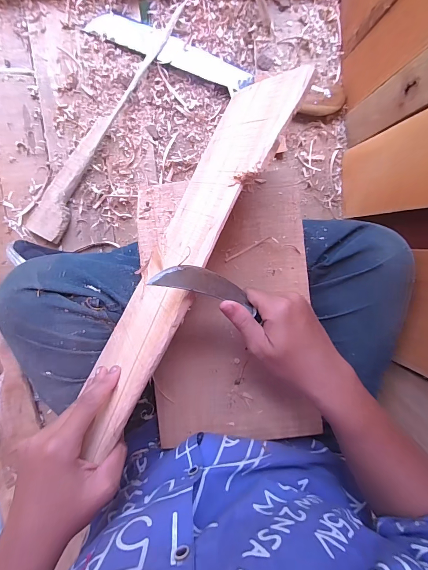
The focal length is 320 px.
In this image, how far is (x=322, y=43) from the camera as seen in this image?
544 millimetres

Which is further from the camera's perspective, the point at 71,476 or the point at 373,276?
the point at 373,276

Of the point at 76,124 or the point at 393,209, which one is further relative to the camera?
the point at 76,124

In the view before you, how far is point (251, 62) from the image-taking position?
0.54 meters

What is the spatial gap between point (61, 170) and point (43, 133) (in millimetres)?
72

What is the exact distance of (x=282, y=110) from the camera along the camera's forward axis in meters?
0.27

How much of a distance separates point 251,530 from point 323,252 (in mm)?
296

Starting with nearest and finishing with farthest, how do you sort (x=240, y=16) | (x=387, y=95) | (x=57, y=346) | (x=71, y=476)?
1. (x=71, y=476)
2. (x=57, y=346)
3. (x=387, y=95)
4. (x=240, y=16)

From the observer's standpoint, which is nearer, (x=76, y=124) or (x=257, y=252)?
(x=257, y=252)

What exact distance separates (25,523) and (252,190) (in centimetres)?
38.5

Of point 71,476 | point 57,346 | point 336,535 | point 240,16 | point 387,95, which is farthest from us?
point 240,16

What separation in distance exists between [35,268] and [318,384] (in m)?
0.33

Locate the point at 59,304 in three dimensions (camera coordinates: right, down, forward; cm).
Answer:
(-17.2, 2.1, 35.3)

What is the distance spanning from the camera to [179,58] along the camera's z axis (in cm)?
51.8

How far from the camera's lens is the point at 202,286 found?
0.27 metres

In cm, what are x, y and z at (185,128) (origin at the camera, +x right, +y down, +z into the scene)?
(-4.9, -27.1, 54.9)

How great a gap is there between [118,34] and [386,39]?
0.40 metres

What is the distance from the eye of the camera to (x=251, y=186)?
38.1 cm

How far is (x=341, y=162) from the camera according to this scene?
569 millimetres

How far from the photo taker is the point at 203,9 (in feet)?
1.70

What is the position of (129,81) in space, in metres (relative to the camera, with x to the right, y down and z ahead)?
(-0.139, -0.336, 0.522)

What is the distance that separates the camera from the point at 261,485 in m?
0.29

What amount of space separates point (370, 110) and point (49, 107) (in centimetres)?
51.2
